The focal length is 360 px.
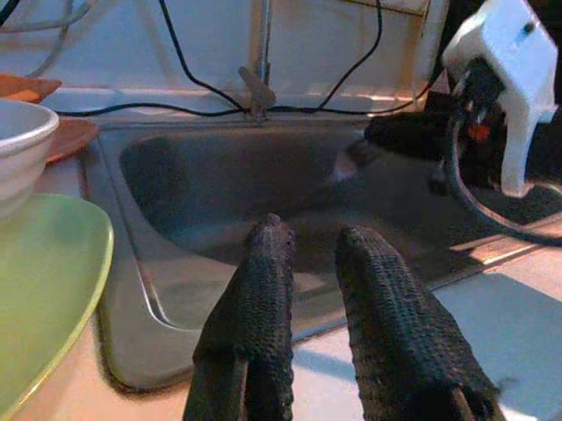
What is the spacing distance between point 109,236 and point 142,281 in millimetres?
31

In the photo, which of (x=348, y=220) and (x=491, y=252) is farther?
(x=348, y=220)

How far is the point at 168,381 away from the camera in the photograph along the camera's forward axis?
133mm

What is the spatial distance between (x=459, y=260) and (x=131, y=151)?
368mm

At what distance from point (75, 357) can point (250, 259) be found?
0.343 ft

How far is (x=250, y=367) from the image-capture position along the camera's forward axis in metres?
0.06

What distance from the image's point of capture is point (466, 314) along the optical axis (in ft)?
0.63

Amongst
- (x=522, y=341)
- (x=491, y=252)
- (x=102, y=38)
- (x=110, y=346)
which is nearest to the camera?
(x=110, y=346)

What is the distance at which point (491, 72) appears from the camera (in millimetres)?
194

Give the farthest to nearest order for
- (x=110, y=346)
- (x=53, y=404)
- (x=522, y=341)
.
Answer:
(x=522, y=341) → (x=110, y=346) → (x=53, y=404)

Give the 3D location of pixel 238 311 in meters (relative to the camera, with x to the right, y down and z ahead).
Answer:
(-0.008, 0.019, 0.065)

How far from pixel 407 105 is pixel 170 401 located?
788 millimetres

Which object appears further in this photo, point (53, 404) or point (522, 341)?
point (522, 341)

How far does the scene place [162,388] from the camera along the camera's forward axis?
0.13 metres

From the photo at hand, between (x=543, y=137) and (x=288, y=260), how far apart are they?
0.20 meters

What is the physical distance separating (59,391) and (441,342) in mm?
132

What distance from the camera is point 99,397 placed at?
4.94 inches

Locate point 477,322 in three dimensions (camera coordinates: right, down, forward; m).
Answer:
(0.103, 0.059, 0.187)

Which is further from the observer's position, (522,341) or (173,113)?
(173,113)

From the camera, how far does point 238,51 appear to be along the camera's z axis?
1.880ft

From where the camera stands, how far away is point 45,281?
6.33 inches

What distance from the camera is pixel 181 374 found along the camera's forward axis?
136 mm

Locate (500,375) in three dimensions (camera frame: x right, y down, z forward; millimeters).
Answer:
(97, 74, 158)
